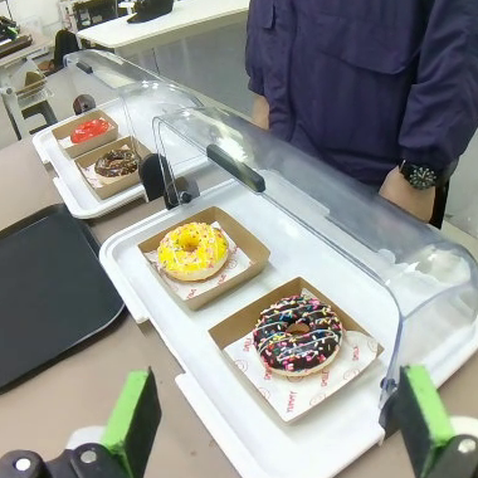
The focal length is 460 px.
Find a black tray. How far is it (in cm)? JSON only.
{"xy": [30, 291], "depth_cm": 62.6}
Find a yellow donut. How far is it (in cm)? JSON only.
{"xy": [193, 252], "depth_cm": 57.1}
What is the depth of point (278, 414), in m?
0.404
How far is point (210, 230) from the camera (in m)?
0.578
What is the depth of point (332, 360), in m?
0.432
